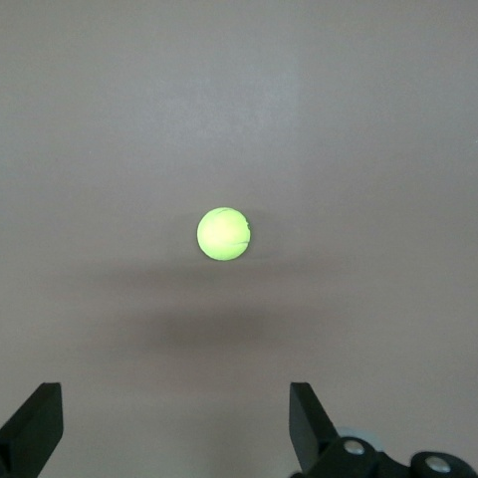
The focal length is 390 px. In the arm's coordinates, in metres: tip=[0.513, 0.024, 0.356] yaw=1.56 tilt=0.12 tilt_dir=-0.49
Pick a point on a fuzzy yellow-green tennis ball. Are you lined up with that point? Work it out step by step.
Fuzzy yellow-green tennis ball: pixel (223, 228)
Going straight down, the gripper lands at: (207, 242)
Error right in the image ~ 0.020 m
Error up in the image ~ 0.017 m
Image right, in the arm's axes = (cos(yaw), sin(yaw)) = (cos(1.56), sin(1.56)) = (0.011, 1.000)
Image up, in the arm's axes = (-sin(yaw), cos(yaw)) = (-1.000, 0.011)
Move = error right * image right + error up * image up = 0.020 * (0.011, 1.000) + 0.017 * (-1.000, 0.011) = (-0.017, 0.020) m
New position = tip + move = (0.513, 0.024) + (-0.017, 0.020) = (0.496, 0.044) m
Distance to move = sqrt((-0.017)**2 + 0.020**2) = 0.026 m
Lined up (within 0.02 m)? 0.026 >= 0.02, so no
